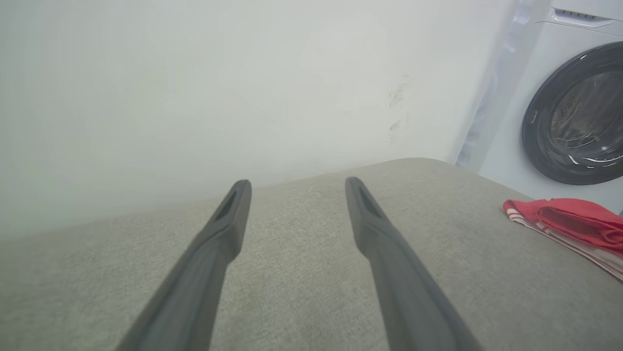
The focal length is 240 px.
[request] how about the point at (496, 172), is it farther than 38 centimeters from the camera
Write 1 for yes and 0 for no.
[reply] 1
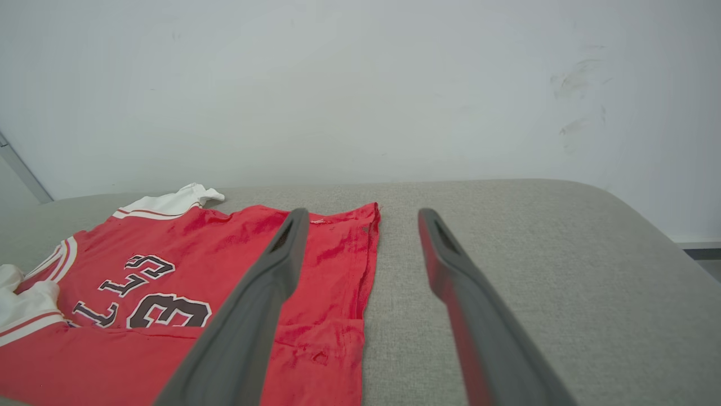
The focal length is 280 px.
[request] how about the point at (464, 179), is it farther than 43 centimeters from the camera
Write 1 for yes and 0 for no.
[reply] 1
